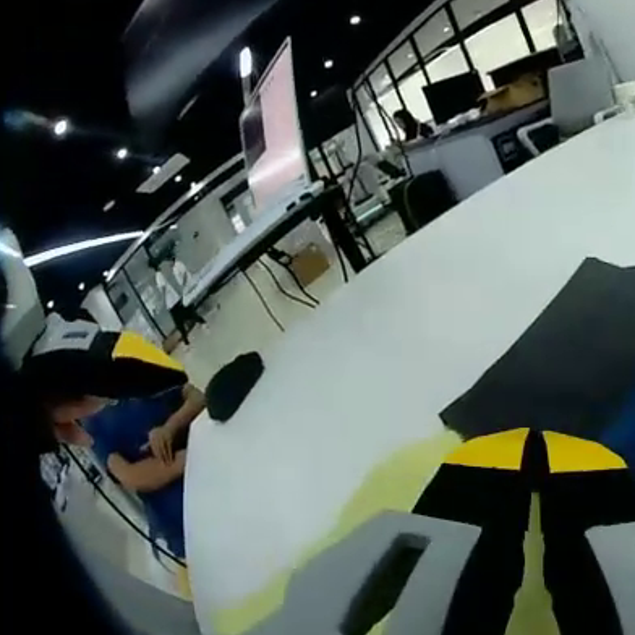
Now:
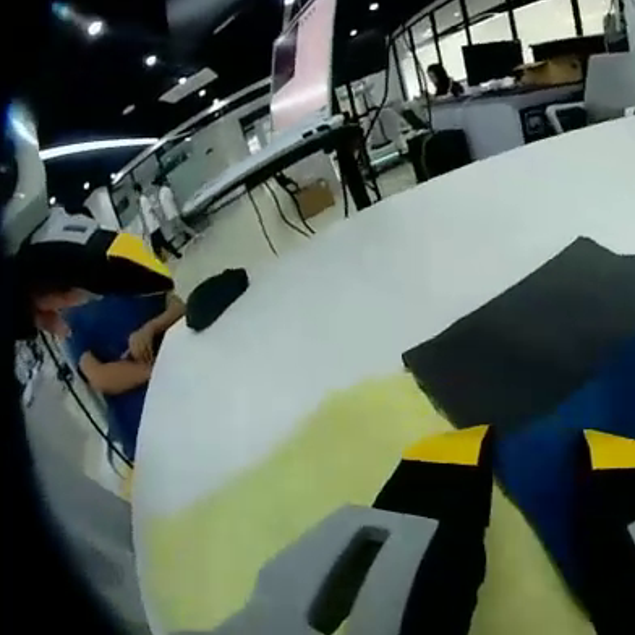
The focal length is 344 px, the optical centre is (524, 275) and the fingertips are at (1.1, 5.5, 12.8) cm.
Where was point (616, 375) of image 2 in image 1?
out of view
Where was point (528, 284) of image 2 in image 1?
[545, 318]
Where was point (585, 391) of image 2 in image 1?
[624, 416]
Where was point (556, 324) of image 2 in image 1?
[582, 354]
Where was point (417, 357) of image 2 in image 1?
[454, 414]
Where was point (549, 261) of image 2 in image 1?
[562, 290]
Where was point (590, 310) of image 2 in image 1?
[611, 332]
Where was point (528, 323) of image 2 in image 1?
[554, 358]
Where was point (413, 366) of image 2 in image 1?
[453, 423]
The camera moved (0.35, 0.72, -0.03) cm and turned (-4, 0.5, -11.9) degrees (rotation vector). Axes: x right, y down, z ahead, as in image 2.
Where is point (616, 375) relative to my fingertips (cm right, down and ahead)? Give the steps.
In image 1: out of view, so can't triangulate
Depth by eye ≈ 14.2 cm
Right of the camera ≈ 4.0 cm
Down from the camera ≈ 4.3 cm
Offset = (right, down, depth) − fingertips = (4.0, 4.3, 14.2) − (1.1, 5.5, 12.8) = (2.9, -1.2, 1.4) cm
Between the fingers? maybe
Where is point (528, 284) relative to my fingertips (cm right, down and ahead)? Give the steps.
In image 1: (545, 318)
Lens distortion: small
Without the rotation = (545, 318) rotated by (4, -0.5, 11.9) degrees = (535, 297)
Parallax in y = 297 − 284 = 13 px
Pixels from centre = 297 − 275 = 22 px
Depth = (focal length × move down − pixels from centre × move ahead) / parallax = (344 × 0.72 − 22 × (-0.03)) / 13 = (247.68 − (-0.66)) / 13 = 248.34 / 13 = 19.1 cm
Right of the camera = (x − centre x) × depth / focal length = (528 − 524) × 19.1 / 344 = 0.2 cm
Down from the camera = (y − centre y) × depth / focal length = (284 − 275) × 19.1 / 344 = 0.5 cm
Offset = (right, down, depth) − fingertips = (0.2, 0.5, 19.1) − (1.1, 5.5, 12.8) = (-0.9, -5.0, 6.3) cm
Between the fingers? no
